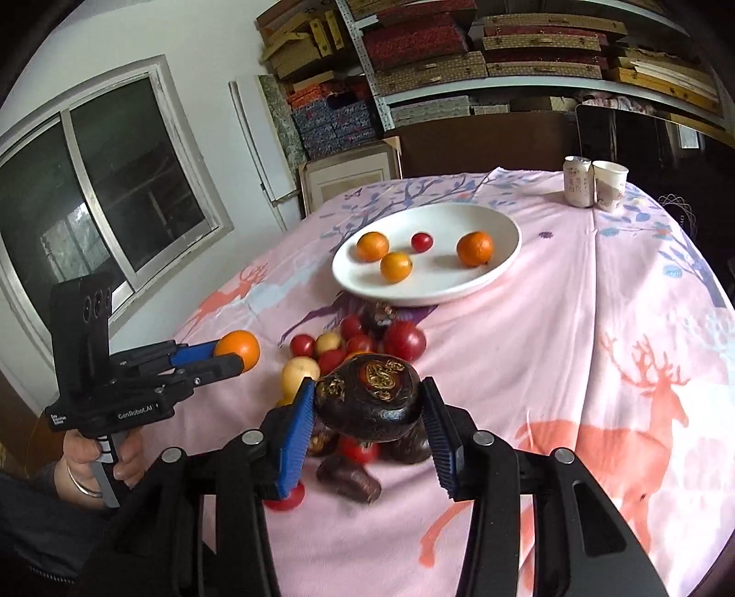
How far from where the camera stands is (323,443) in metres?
0.19

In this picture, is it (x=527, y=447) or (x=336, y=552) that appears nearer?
(x=336, y=552)

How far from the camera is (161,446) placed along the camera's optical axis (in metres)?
0.24

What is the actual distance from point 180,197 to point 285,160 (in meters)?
0.67

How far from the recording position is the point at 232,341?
8.12 inches

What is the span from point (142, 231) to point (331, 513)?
147.3 centimetres

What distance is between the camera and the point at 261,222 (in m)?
1.48

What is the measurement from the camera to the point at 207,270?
123.3cm

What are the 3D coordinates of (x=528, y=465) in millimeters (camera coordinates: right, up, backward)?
(47, -45, -65)

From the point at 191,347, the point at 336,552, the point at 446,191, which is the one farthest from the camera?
the point at 446,191

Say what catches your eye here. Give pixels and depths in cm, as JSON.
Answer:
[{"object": "dark brown fruit", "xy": [368, 402], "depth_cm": 10.3}]

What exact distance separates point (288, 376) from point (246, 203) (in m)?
1.45

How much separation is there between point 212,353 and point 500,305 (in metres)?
0.28

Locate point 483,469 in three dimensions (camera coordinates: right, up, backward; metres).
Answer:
(0.030, -0.042, -0.063)

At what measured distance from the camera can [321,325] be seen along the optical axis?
0.34m

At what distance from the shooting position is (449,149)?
1132mm

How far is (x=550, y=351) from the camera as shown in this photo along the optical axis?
21.2 cm

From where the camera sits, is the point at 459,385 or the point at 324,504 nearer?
the point at 324,504
